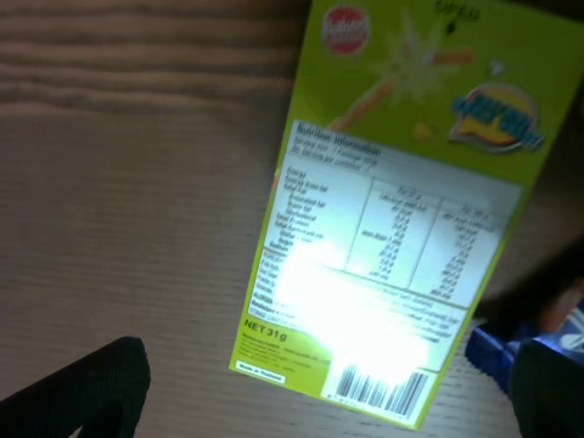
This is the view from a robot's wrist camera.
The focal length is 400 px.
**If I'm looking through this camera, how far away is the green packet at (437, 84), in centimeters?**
11.3 centimeters

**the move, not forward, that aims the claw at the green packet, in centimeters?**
right by 3.3 centimeters, then up by 5.7 centimeters

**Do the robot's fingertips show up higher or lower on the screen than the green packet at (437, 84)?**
lower

